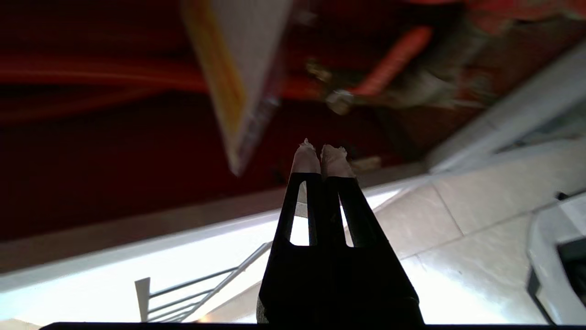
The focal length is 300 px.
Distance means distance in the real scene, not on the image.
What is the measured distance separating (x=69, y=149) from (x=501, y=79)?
0.38 metres

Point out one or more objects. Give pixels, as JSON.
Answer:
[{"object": "card", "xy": [242, 78]}]

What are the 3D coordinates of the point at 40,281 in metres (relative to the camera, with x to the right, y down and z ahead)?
(-0.149, 0.067, 0.172)

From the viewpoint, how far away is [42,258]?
0.17 meters

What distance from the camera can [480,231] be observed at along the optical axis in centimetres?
126.0

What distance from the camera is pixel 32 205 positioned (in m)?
0.20

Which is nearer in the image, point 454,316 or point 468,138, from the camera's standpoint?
point 468,138

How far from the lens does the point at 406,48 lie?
0.624 feet

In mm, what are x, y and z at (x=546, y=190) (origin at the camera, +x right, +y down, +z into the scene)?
(905, 88, 1050)

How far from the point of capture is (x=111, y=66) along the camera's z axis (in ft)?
0.64

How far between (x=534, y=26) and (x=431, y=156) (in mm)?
151

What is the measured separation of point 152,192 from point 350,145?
8.65 inches

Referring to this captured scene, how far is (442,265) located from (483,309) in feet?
0.78

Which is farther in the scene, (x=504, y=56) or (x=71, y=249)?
(x=504, y=56)

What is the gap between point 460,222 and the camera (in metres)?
1.33

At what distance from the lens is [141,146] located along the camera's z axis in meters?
0.25

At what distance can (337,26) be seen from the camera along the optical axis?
26.8 cm

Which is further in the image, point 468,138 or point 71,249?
point 468,138
